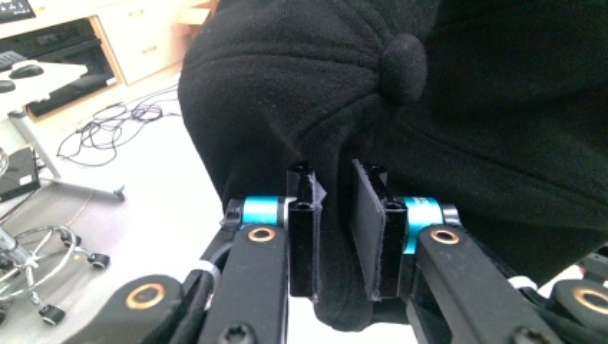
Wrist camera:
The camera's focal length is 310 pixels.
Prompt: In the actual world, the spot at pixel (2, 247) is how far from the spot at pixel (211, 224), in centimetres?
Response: 69.7 centimetres.

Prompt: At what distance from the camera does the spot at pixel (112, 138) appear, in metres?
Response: 2.005 metres.

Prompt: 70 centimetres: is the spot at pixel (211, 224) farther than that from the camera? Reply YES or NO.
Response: YES.

